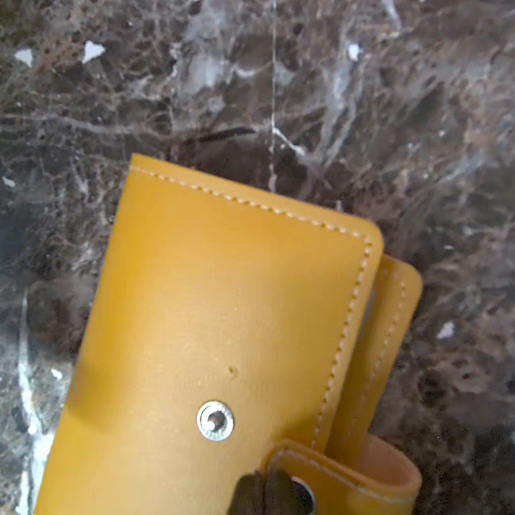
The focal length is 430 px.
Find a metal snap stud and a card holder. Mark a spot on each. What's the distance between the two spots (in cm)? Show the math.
Metal snap stud: at (215, 420), depth ≈ 10.3 cm
Card holder: at (253, 305), depth ≈ 10.0 cm
Offset across the image ≈ 2.7 cm
Depth offset = 10.3 − 10.0 = 0.3 cm
Straight-line distance = √(offset across the image² + depth offset²) = √(2.7² + 0.3²) = 2.7 cm
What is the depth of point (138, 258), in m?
0.110
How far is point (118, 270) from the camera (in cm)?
11.4
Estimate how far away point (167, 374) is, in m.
0.107
